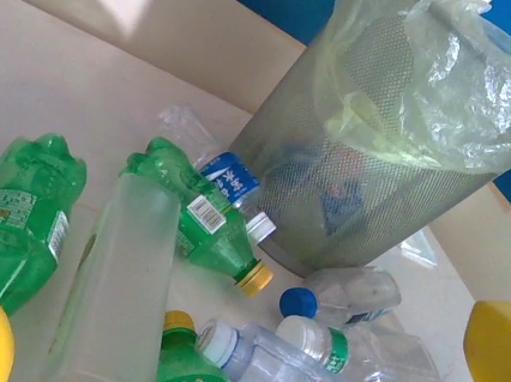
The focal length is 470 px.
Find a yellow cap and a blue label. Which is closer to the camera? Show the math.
Yellow cap: at (257, 279), depth ≈ 39.4 cm
Blue label: at (227, 171), depth ≈ 45.0 cm
Depths: 39.4 < 45.0
Closer to the camera: yellow cap
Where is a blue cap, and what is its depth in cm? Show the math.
Position in the image: (296, 302)
Edges: (280, 302), (317, 302)
Span in the image = 317 − 280 = 37 px
True span ≈ 3.3 cm
Distance = focal length × true span / span in the image = 470 × 3.3 / 37 = 41.9 cm
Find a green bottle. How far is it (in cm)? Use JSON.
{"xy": [6, 246], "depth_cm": 25.6}
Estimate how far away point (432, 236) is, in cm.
85.9
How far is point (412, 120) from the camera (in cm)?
38.0
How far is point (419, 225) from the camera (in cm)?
48.1
